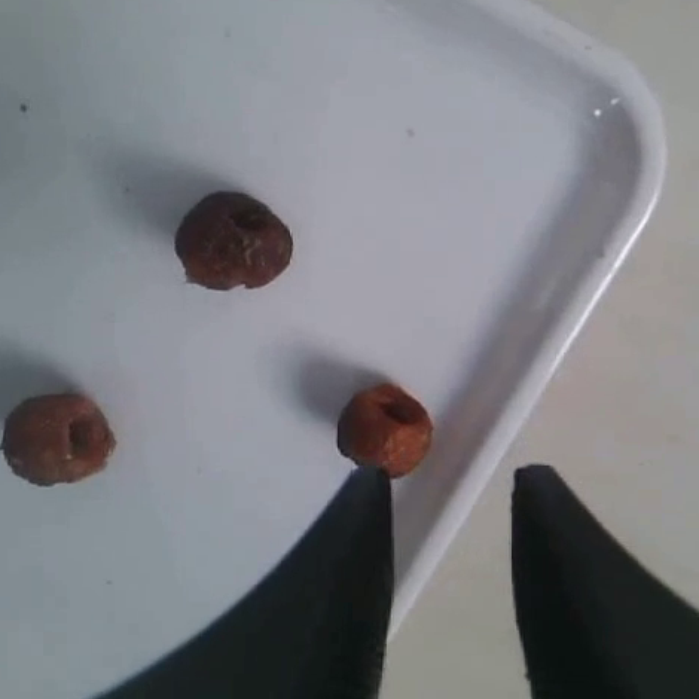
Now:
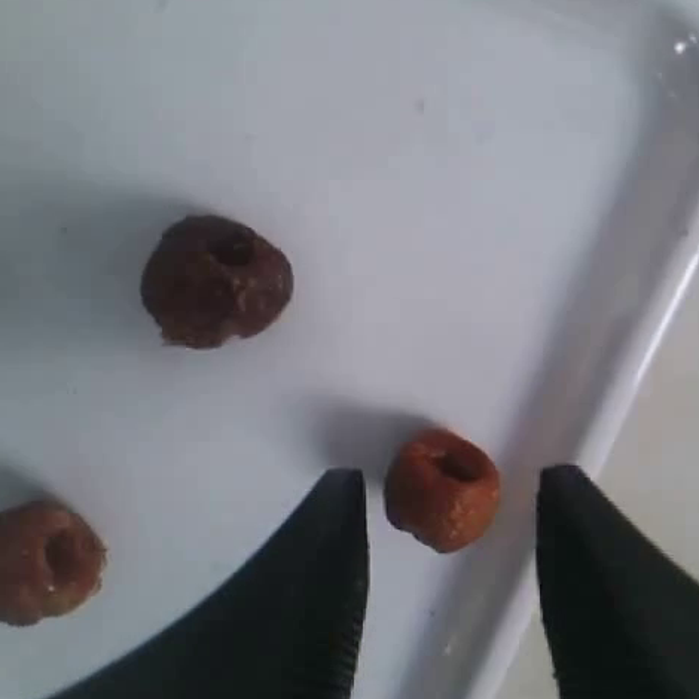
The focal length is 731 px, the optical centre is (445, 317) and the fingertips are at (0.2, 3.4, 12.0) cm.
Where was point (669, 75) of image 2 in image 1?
[600, 130]
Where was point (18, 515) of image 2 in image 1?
[52, 399]
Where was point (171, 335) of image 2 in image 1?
[192, 276]
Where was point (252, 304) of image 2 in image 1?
[255, 259]
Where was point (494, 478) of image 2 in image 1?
[427, 425]
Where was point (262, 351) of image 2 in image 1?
[262, 302]
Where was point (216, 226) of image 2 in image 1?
[240, 200]
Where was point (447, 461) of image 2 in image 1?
[391, 407]
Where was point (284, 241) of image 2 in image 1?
[291, 220]
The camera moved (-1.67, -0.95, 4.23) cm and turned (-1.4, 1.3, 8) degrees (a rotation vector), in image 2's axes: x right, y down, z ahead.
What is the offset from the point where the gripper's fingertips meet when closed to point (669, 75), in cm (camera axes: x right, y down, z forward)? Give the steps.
Match in image 1: (600, 130)
Lens distortion: small
With the camera's turn undone = (600, 130) rotated by (1.4, -1.3, -8) degrees = (555, 93)
Shift in x = 555 − 669 = -114 px
Pixels from centre = 555 − 445 = 110 px
Depth = (focal length × move right − pixels from centre × move ahead) / shift = (731 × (-1.67) − 110 × 4.23) / (-114) = (-1220.77 − 465.3) / (-114) = -1686.07 / (-114) = 14.8 cm
Right of the camera = (x − centre x) × depth / focal length = (669 − 445) × 14.8 / 731 = 4.5 cm
Down from the camera = (y − centre y) × depth / focal length = (75 − 317) × 14.8 / 731 = -4.9 cm
Offset = (right, down, depth) − fingertips = (4.5, -4.9, 14.8) − (0.2, 3.4, 12.0) = (4.3, -8.3, 2.8) cm
If I closed now, would that point be between the fingertips? no
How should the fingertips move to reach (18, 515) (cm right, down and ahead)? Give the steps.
Match in image 1: (52, 399)
Lens distortion: small
With the camera's turn undone = (52, 399) rotated by (1.4, -1.3, -8) degrees = (46, 437)
Shift in y = 437 − 515 = -78 px
Pixels from centre = 437 − 317 = 120 px
Depth = (focal length × move down − pixels from centre × move ahead) / shift = (731 × (-0.95) − 120 × 4.23) / (-78) = (-694.45 − 507.6) / (-78) = -1202.05 / (-78) = 15.4 cm
Right of the camera = (x − centre x) × depth / focal length = (18 − 445) × 15.4 / 731 = -9.0 cm
Down from the camera = (y − centre y) × depth / focal length = (515 − 317) × 15.4 / 731 = 4.2 cm
Offset = (right, down, depth) − fingertips = (-9.0, 4.2, 15.4) − (0.2, 3.4, 12.0) = (-9.2, 0.8, 3.4) cm
If I closed now, would that point be between the fingertips? no
